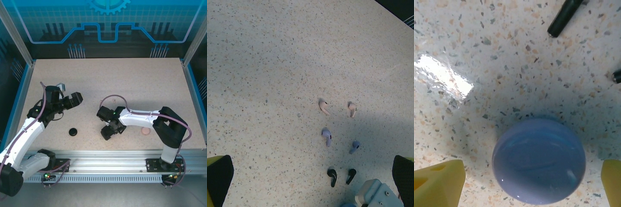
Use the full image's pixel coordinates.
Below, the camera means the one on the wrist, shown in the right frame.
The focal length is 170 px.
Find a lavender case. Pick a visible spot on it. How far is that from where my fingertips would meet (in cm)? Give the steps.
Where the fingertips would meet: pixel (532, 167), depth ≈ 9.3 cm
Lavender case: pixel (538, 166), depth ≈ 8.3 cm
Forward = object depth - fingertip depth = 8.3 - 9.3 = -1.0 cm
Right of the fingertips ≈ 0.3 cm
Down from the fingertips ≈ -0.5 cm
Straight-line distance = sqrt(forward^2 + right^2 + down^2) = sqrt((-1.0)^2 + 0.3^2 + (-0.5)^2) = 1.2 cm
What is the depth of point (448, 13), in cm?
7.7
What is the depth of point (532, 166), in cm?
8.3
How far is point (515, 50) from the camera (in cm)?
8.1
